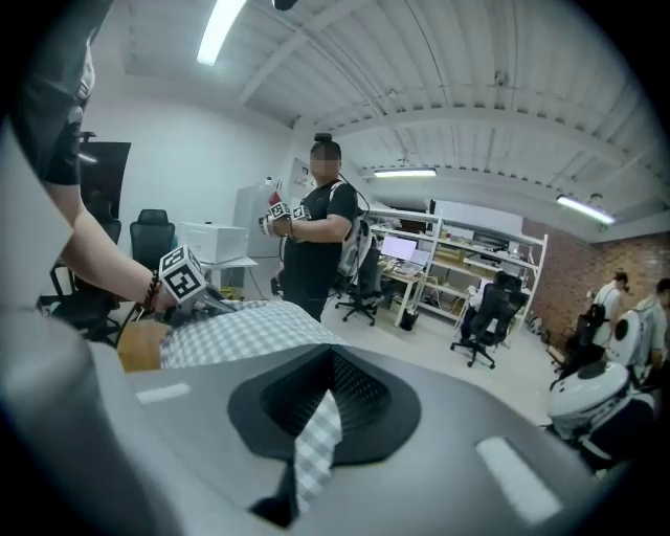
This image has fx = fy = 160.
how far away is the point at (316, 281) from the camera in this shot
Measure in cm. About 94.9 centimeters
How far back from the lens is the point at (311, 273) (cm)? About 93.2 centimeters
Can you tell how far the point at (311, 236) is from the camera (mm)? About 789 millimeters
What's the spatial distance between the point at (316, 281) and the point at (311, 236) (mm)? About 289 millimeters
